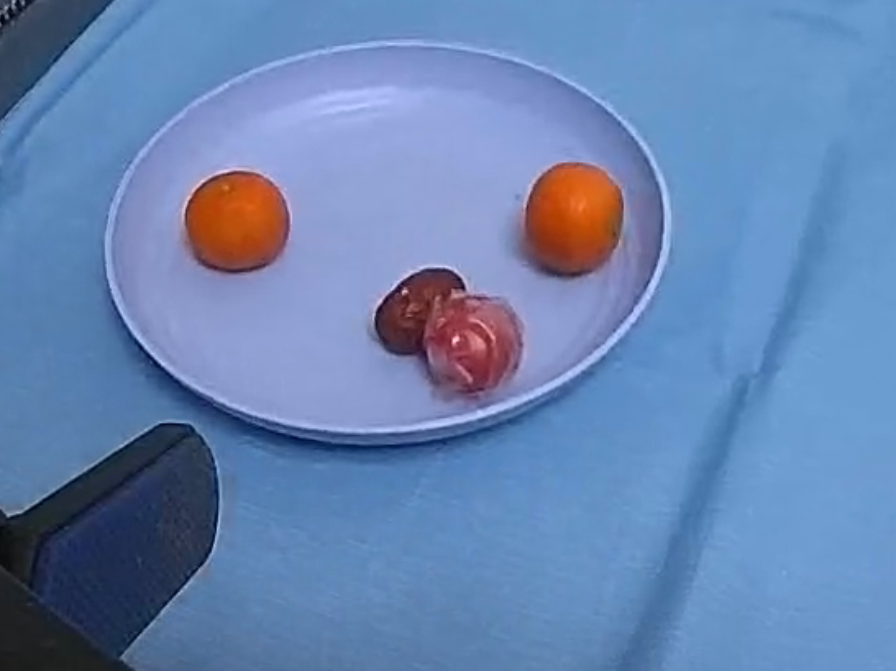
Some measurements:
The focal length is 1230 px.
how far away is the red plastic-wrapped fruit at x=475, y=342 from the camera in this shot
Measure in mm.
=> Approximately 376mm
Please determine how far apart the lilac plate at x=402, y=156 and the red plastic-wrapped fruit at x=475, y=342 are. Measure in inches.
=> Approximately 4.6in
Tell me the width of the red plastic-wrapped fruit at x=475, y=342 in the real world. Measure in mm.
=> Approximately 31mm
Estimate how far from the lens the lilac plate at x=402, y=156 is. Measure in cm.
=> Approximately 47.1cm
